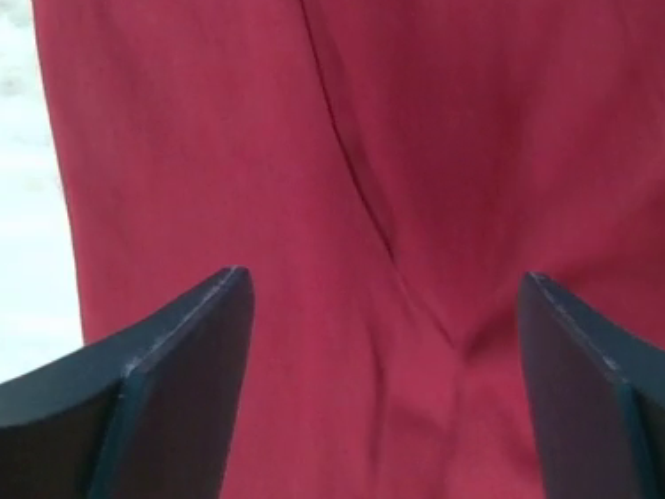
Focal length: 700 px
(1) Does the TCP fall short of the crimson cloth near (396, 47) after 21 cm along its heading?
Solution: No
(2) The gripper needs to line up with the crimson cloth near (396, 47); what side-to-side move does that take?
Solution: 0.3 cm to the right
